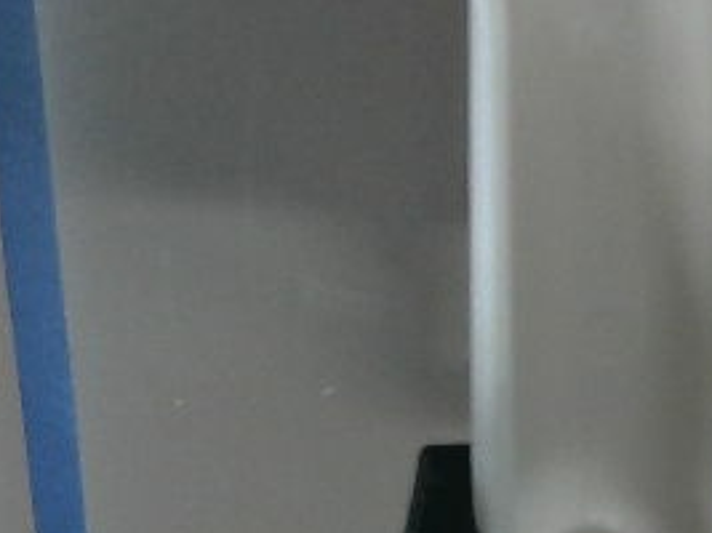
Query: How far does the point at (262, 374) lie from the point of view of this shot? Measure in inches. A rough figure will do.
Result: About 9 in.
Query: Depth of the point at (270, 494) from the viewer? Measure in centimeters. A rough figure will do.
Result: About 24 cm.
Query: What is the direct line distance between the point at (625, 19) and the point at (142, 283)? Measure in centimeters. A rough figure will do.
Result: About 11 cm.
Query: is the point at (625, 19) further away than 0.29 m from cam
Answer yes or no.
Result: No.
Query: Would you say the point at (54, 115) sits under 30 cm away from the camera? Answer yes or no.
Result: Yes.
